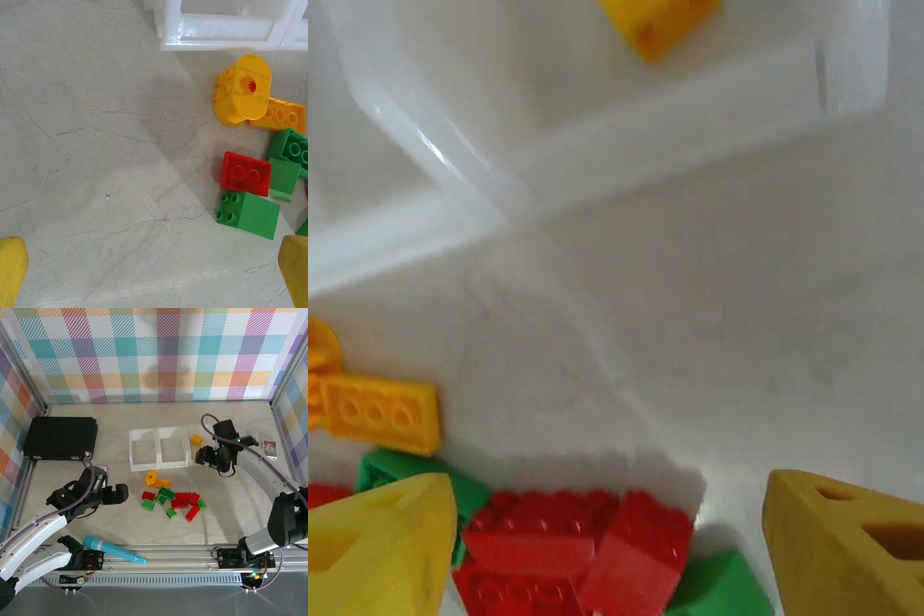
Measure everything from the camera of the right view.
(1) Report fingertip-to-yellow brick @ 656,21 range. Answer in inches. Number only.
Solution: 5.4
